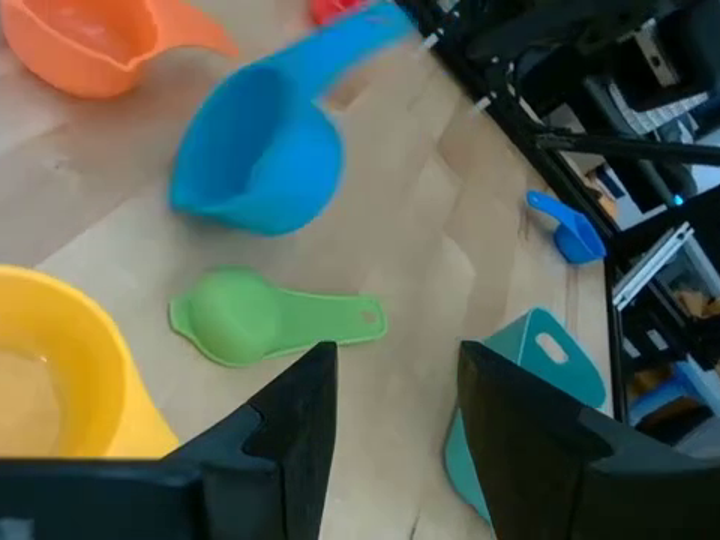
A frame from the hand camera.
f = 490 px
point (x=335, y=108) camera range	0.426 m.
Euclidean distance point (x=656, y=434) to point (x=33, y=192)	1.355 m.
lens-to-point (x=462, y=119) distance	0.612 m.
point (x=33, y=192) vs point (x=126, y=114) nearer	Point (x=33, y=192).
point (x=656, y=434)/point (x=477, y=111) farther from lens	Point (x=656, y=434).
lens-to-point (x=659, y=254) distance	0.680 m.
